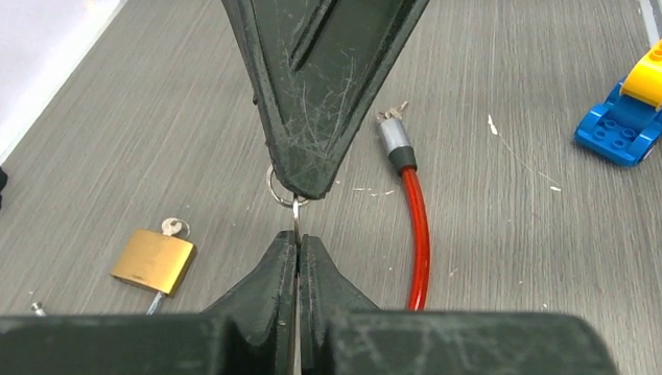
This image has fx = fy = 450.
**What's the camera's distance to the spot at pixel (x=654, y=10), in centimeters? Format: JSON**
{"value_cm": 52.4}

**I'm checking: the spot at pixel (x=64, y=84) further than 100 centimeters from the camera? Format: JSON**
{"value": false}

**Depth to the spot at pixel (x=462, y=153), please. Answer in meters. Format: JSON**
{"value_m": 0.445}

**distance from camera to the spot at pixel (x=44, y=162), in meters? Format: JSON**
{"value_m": 0.514}

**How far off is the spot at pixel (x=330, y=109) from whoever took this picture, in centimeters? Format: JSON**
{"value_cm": 12.6}

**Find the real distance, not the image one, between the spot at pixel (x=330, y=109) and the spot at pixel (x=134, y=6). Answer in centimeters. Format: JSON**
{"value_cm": 69.3}

